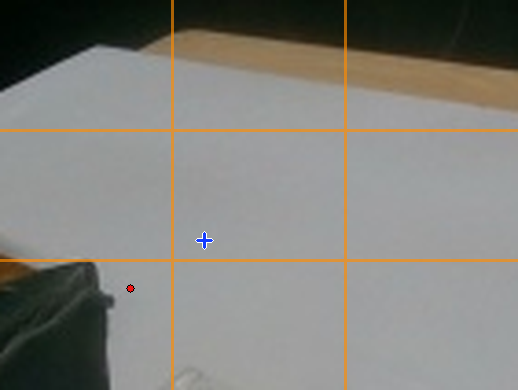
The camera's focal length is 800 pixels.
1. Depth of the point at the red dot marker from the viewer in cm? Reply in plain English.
Somewhere near 41.4 cm.
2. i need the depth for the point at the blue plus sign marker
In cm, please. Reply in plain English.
About 43.7 cm from the camera.
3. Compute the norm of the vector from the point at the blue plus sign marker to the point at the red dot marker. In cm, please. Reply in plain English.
Close to 4.7 cm.
